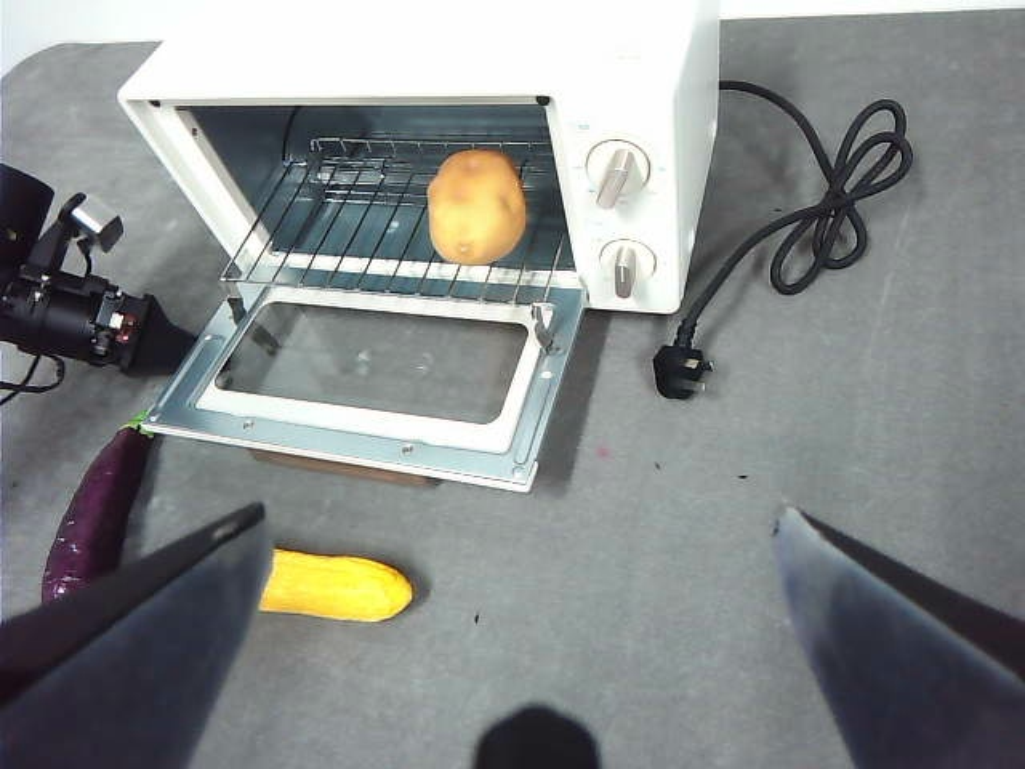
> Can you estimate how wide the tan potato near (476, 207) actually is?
about 6.4 centimetres
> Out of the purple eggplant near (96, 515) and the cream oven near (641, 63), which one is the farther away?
the purple eggplant
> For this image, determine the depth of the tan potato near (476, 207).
about 44.5 centimetres
